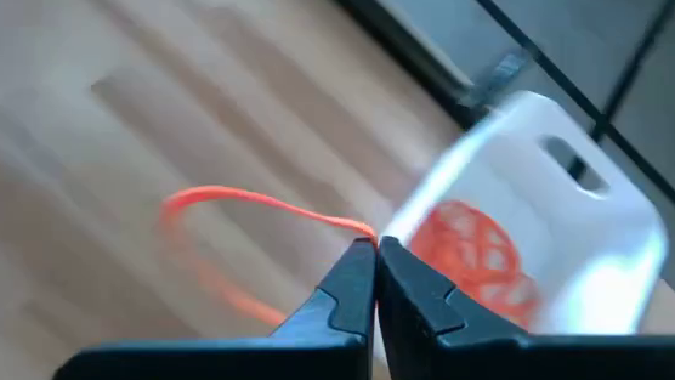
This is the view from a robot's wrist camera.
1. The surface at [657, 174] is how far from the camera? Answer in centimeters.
Roughly 173.8 cm
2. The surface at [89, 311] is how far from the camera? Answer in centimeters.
Roughly 21.3 cm
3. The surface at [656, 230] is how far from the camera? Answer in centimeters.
Roughly 25.7 cm
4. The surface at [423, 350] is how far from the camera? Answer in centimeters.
Roughly 6.4 cm
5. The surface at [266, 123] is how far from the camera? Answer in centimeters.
Roughly 27.3 cm
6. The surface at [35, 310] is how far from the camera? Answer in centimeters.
Roughly 20.6 cm
